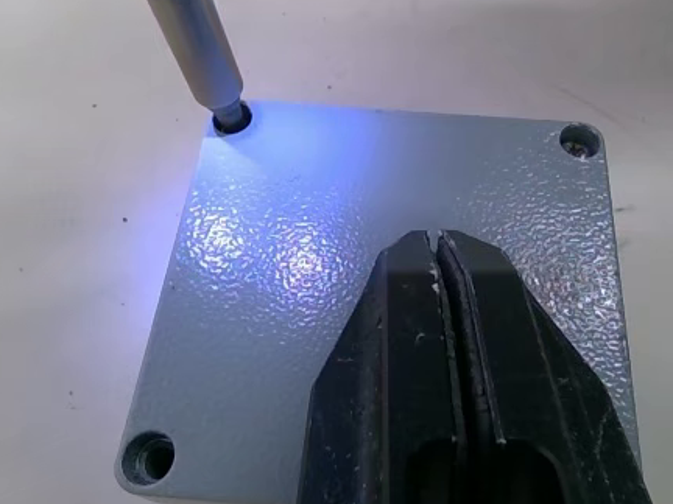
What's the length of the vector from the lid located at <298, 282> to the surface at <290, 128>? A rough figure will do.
3 centimeters.

